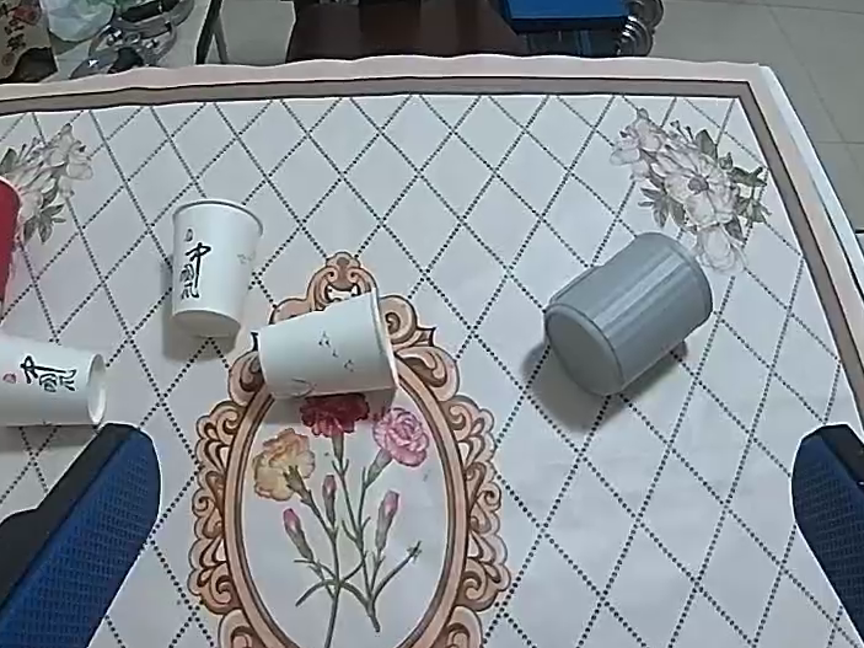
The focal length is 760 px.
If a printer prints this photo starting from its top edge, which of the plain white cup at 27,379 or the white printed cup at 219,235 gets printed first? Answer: the white printed cup
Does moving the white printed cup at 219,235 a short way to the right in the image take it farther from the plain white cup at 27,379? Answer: yes
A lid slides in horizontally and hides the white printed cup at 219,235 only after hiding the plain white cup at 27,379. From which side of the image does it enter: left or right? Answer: left
